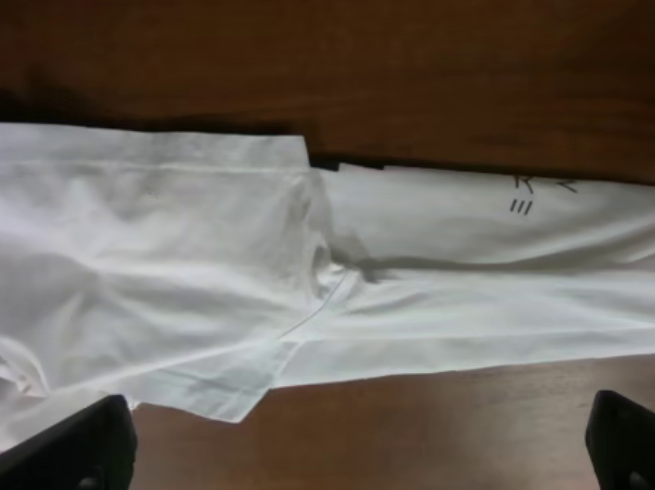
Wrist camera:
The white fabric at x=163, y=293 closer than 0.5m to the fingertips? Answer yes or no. Yes.
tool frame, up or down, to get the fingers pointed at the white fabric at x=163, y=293 Down.
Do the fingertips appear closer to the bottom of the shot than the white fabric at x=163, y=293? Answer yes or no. Yes.
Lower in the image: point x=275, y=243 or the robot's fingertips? The robot's fingertips.
